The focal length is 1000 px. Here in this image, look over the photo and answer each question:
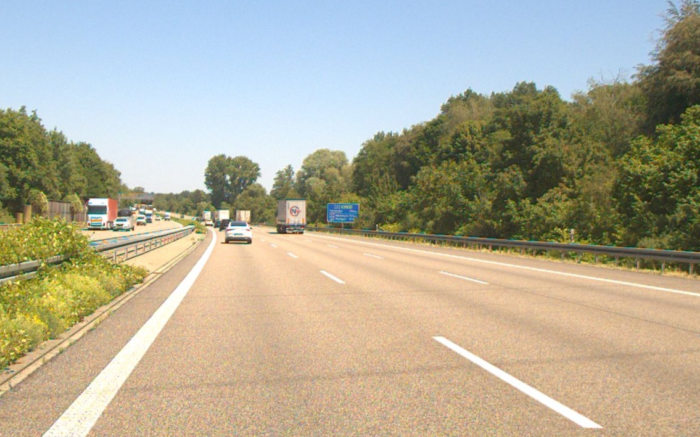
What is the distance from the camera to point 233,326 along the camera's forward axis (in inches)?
561

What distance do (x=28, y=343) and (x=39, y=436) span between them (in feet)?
14.6

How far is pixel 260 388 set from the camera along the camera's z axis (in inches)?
357

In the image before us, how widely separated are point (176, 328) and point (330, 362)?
149 inches

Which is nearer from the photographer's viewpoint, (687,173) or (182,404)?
(182,404)

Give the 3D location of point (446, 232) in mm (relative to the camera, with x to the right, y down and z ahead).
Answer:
(7225, 1014, 76149)

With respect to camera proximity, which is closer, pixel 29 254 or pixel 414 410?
pixel 414 410

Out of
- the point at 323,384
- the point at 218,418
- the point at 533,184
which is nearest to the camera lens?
the point at 218,418

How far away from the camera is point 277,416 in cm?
779

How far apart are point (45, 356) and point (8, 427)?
3.54m

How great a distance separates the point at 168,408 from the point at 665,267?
28116mm

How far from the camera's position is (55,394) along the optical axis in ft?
28.2

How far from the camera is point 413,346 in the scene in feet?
40.4

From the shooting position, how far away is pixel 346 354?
11.6 meters

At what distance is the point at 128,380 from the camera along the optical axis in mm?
9367

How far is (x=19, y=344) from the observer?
1006 cm

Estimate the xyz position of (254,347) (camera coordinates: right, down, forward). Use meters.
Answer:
(-1.16, 1.50, 12.06)

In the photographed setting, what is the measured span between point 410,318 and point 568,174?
147ft

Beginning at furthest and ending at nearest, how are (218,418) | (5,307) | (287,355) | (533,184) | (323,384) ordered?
(533,184), (5,307), (287,355), (323,384), (218,418)

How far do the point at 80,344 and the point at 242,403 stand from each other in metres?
4.30

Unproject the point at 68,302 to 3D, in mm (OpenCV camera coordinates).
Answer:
(-4009, 1146, 13940)

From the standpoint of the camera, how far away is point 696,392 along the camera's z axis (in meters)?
9.28

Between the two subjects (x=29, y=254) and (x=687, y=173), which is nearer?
(x=29, y=254)
